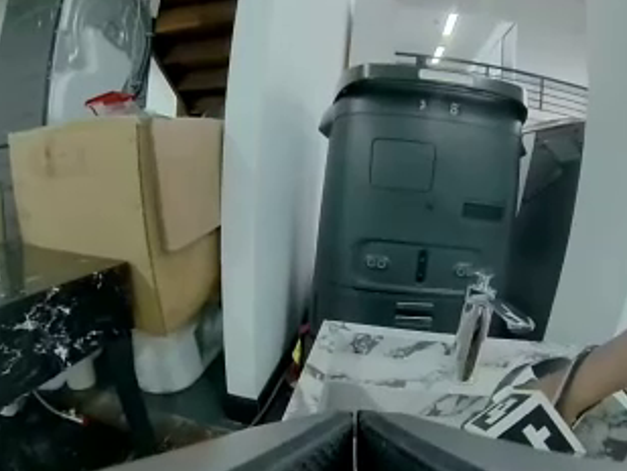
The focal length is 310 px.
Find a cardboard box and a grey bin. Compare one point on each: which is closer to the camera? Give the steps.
Cardboard box: at (122, 187), depth ≈ 50.2 cm
Grey bin: at (421, 183), depth ≈ 76.9 cm
Compare the depths: 50.2 < 76.9
Closer to the camera: cardboard box
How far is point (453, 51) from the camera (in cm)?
484.9
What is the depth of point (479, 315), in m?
0.416
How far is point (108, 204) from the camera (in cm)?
51.7
